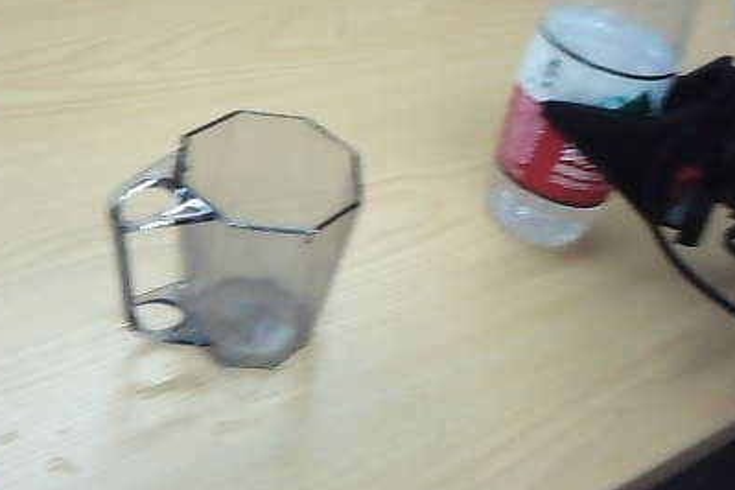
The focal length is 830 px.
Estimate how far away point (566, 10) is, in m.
0.421
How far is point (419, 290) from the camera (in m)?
0.462
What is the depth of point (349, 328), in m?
0.433
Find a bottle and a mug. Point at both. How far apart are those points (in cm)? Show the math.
Bottle: pixel (608, 41), depth ≈ 40.8 cm
Mug: pixel (264, 185), depth ≈ 39.5 cm
Gap across the image ≈ 18.1 cm
Depth gap = 40.8 - 39.5 = 1.3 cm
Total distance = √(gap across the image² + depth gap²) = √(18.1² + 1.3²) = 18.1 cm
